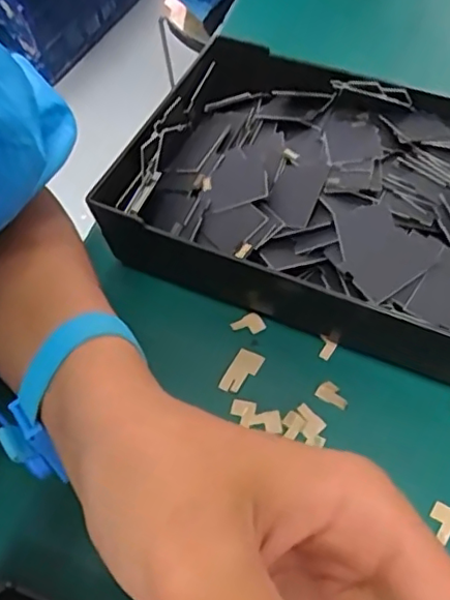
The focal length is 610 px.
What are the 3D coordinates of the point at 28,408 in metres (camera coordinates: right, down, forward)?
(-0.078, 0.043, 0.247)

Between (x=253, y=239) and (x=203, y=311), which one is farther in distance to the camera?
(x=203, y=311)

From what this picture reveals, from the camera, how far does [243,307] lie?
0.36m

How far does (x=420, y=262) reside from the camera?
30.3 centimetres

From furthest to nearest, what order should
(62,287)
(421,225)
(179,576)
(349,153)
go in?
1. (349,153)
2. (421,225)
3. (62,287)
4. (179,576)

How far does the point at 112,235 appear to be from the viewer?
369mm

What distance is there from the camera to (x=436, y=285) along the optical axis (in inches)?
11.88

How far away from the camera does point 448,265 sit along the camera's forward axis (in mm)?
302

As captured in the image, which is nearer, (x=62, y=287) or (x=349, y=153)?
(x=62, y=287)

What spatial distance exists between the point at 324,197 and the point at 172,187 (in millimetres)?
97

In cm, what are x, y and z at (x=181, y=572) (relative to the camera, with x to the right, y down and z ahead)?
(-1.0, 6.6, 14.5)

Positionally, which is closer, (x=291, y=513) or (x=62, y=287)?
(x=291, y=513)

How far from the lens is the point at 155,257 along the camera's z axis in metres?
0.36

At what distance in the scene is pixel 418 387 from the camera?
1.057 feet

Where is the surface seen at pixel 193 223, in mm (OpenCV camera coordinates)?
(-17, -42, 345)

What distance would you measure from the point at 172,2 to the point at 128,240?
0.83m

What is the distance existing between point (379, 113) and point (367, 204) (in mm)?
81

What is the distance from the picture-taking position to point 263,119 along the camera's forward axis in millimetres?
395

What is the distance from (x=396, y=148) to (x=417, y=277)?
0.293 ft

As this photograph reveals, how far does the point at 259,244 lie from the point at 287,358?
0.221ft

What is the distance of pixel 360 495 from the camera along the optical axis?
164mm

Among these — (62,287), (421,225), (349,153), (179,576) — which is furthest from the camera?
(349,153)

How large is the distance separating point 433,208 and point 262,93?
0.484ft
